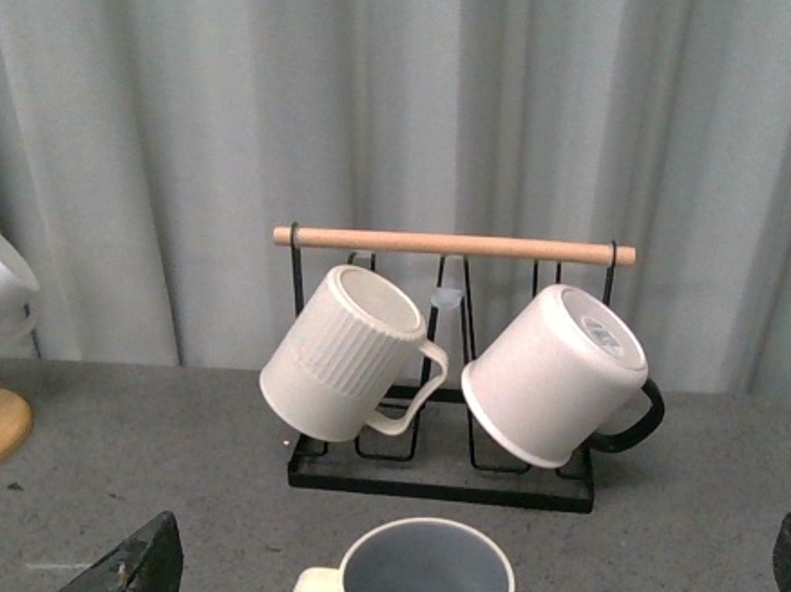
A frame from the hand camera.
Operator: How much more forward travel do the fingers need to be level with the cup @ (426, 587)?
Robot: 8.3 in
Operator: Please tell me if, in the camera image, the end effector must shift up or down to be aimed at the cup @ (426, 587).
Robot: down
